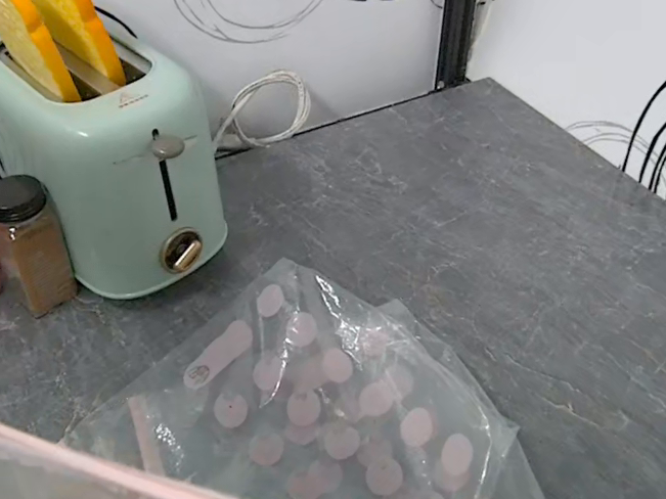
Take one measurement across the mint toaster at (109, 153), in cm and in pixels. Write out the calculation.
Real span ≈ 13.4 cm
Edge pixels: (38, 178), (207, 119)
Span in pixels = √((207 - 38)² + (178 - 119)²) = 179 px
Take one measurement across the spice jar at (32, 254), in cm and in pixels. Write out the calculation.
Real span ≈ 10.8 cm
Edge pixels: (7, 177), (51, 309)
Span in pixels = √((51 - 7)² + (309 - 177)²) = 139 px
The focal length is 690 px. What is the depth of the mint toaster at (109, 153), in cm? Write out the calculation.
Distance from the camera = focal length · real span / span in pixels = 690 · 13.4 / 179 = 51.7 cm
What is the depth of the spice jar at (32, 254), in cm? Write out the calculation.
Distance from the camera = focal length · real span / span in pixels = 690 · 10.8 / 139 = 53.6 cm
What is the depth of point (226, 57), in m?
0.763
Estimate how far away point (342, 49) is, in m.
0.832
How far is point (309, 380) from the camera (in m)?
0.514
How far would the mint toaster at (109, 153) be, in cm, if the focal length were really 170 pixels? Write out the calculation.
Distance from the camera = focal length · real span / span in pixels = 170 · 13.4 / 179 = 12.7 cm
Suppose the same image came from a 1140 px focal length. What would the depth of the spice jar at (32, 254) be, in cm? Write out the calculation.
Distance from the camera = focal length · real span / span in pixels = 1140 · 10.8 / 139 = 88.6 cm
